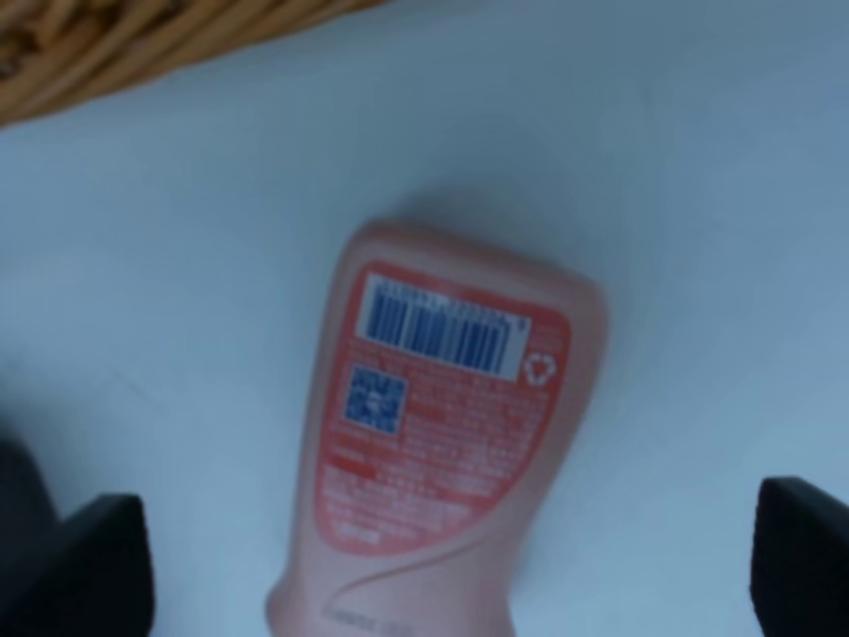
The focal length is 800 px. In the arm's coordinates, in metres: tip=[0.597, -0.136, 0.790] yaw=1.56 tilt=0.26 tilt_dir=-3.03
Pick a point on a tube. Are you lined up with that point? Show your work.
Tube: at (446, 424)
Spot straight below the gripper: (450, 456)
Gap right in the picture ~ 0.000 m
Gap up in the picture ~ 0.007 m
Picture right, in the arm's axes = (cos(yaw), sin(yaw)) = (cos(1.56), sin(1.56)) = (0.011, 1.000)
Picture up, in the arm's axes = (-sin(yaw), cos(yaw)) = (-1.000, 0.011)
Move = gap right * picture right + gap up * picture up = 0.000 * (0.011, 1.000) + 0.007 * (-1.000, 0.011) = (-0.007, 0.000) m
Target = tip + move = (0.597, -0.136) + (-0.007, 0.000) = (0.590, -0.136) m
Length of the move = sqrt((-0.007)**2 + 0.000**2) = 0.007 m
Lined up (within 0.02 m)? 0.007 < 0.02, so yes
